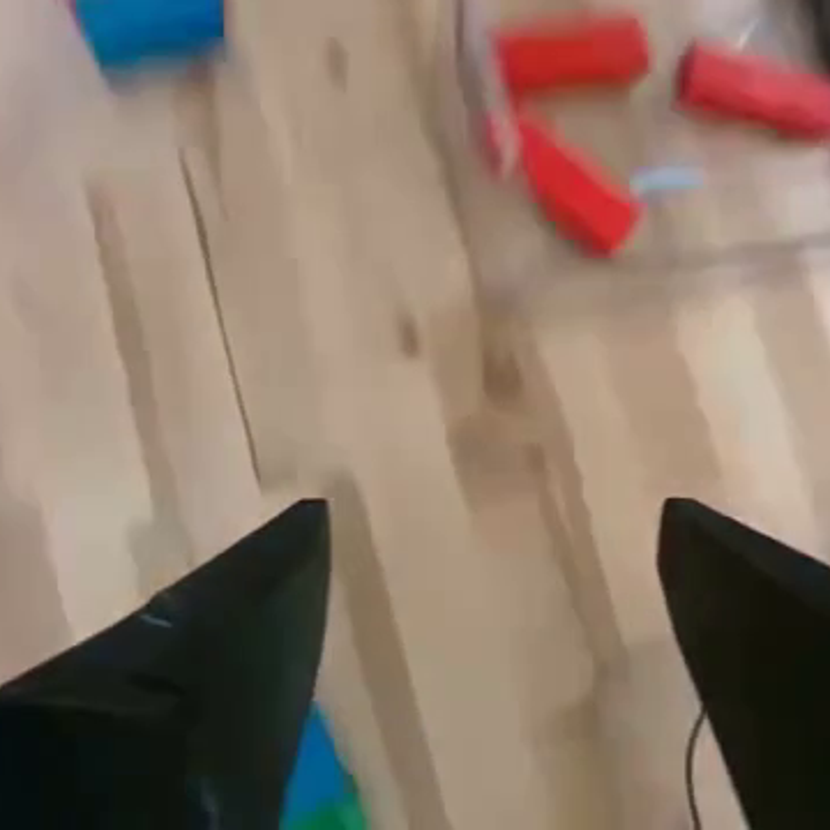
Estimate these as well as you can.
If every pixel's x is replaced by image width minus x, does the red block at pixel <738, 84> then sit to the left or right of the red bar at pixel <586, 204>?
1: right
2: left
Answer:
2
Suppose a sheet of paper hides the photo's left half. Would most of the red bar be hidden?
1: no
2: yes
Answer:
1
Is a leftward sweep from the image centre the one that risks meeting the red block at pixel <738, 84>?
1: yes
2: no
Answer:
2
